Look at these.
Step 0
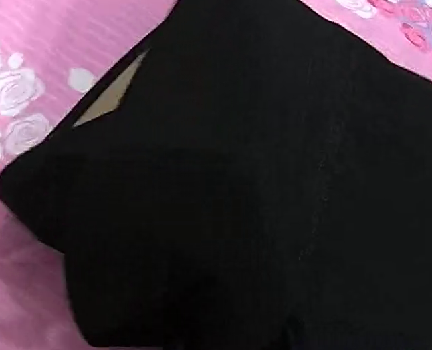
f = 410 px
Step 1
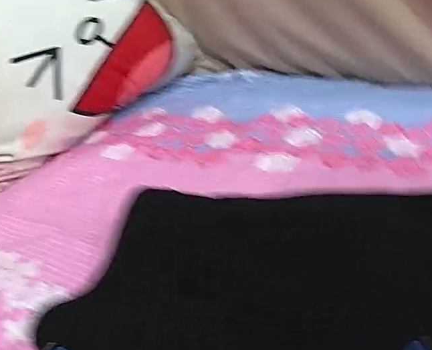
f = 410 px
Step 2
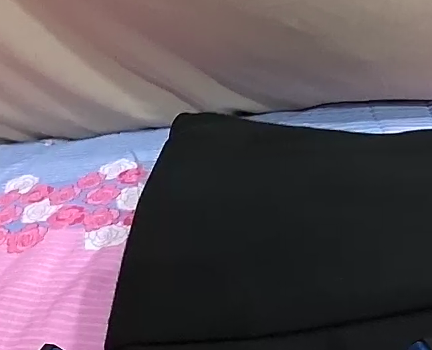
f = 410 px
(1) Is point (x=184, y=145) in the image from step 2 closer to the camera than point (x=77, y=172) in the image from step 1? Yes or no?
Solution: yes
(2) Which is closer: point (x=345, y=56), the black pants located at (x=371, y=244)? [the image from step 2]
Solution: the black pants located at (x=371, y=244)
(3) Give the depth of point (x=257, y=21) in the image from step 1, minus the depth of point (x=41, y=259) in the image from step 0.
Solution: 371 mm
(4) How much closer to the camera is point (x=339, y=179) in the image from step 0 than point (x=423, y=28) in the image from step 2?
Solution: 153 mm
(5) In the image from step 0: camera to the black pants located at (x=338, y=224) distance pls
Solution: approximately 146 mm
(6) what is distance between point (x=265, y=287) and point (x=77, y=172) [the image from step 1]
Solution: approximately 281 mm
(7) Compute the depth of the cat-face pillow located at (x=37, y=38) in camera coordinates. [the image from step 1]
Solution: approximately 435 mm
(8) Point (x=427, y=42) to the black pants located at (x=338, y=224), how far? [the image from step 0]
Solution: approximately 205 mm
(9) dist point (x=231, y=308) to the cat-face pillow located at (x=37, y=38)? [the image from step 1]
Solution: approximately 387 mm
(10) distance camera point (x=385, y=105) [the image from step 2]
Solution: approximately 408 mm
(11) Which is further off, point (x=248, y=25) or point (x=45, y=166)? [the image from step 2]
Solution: point (x=45, y=166)
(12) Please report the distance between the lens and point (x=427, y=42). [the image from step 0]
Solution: approximately 269 mm
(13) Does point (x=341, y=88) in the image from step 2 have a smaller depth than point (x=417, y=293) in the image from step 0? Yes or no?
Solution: no
